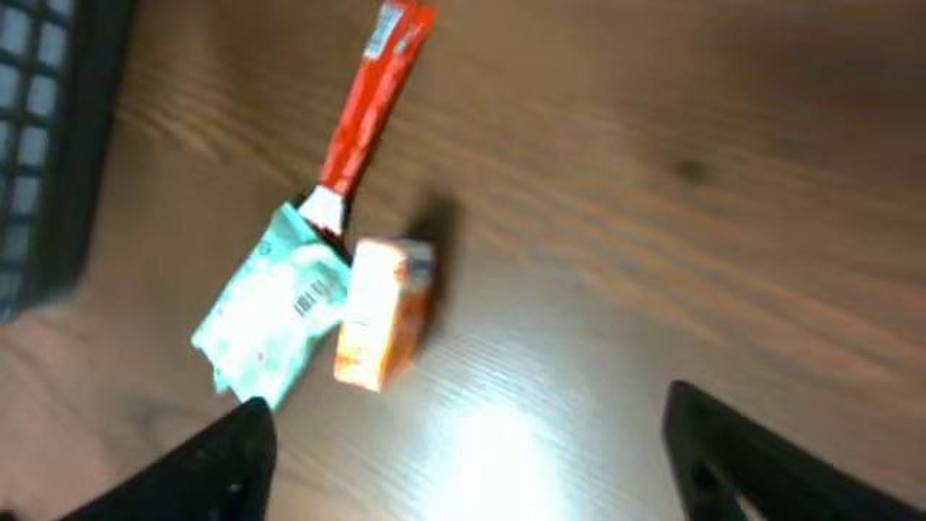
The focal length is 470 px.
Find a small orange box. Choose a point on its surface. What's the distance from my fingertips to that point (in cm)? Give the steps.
Where the fingertips would meet: pixel (457, 430), depth ≈ 9.5 cm
Small orange box: pixel (385, 313), depth ≈ 23.2 cm
Forward = object depth - fingertip depth = 23.2 - 9.5 = 13.7 cm
Right of the fingertips ≈ -3.6 cm
Down from the fingertips ≈ -0.8 cm
Straight-line distance = √(forward² + right² + down²) = √(13.7² + (-3.6)² + (-0.8)²) = 14.2 cm
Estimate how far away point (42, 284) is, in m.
0.372
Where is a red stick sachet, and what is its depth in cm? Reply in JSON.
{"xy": [368, 100], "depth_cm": 28.1}
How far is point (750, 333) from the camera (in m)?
0.219
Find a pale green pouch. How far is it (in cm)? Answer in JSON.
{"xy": [272, 313], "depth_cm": 29.1}
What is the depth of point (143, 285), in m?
0.374
